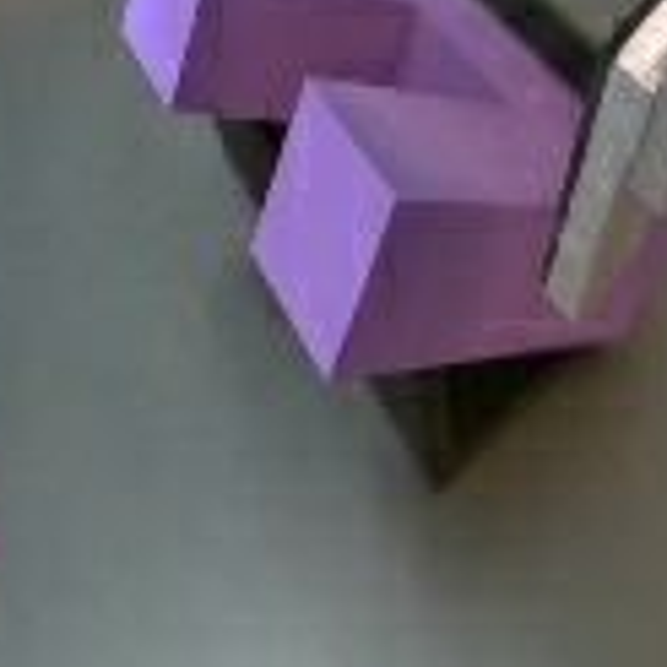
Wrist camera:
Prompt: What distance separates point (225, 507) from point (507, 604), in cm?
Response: 7.5cm.

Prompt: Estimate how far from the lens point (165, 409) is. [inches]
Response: 9.7in.

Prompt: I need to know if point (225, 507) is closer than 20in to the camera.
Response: Yes.

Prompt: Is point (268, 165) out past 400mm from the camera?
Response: No.

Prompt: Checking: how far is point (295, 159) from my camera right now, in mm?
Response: 157mm.

